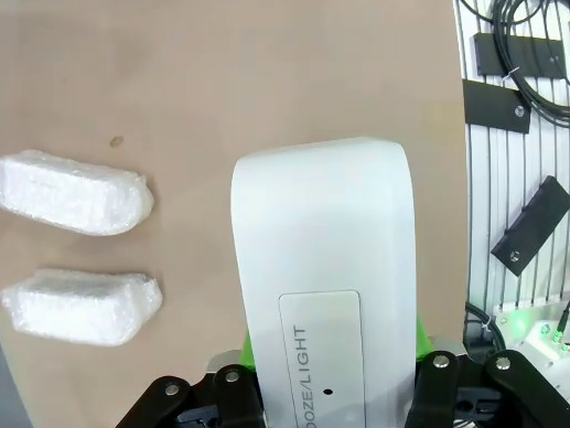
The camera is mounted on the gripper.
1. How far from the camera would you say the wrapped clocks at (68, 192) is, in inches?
approximately 13 inches
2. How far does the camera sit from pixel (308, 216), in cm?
approximately 10 centimeters
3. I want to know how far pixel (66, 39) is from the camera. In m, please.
approximately 0.37 meters
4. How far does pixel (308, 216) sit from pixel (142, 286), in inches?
approximately 13 inches
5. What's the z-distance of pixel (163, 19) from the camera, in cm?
approximately 36 centimeters
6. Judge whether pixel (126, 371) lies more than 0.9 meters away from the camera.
no
